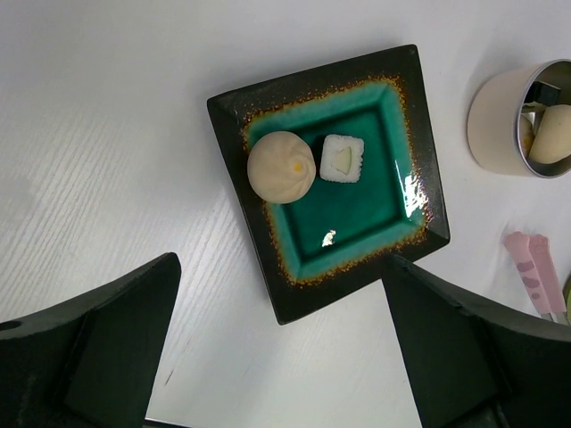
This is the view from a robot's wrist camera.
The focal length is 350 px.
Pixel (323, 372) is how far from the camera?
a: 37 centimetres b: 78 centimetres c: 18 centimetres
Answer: a: 37 centimetres
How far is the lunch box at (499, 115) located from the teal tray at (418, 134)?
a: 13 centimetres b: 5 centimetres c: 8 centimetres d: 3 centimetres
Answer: c: 8 centimetres
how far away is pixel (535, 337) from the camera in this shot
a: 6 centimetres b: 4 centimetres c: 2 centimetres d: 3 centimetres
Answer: a: 6 centimetres
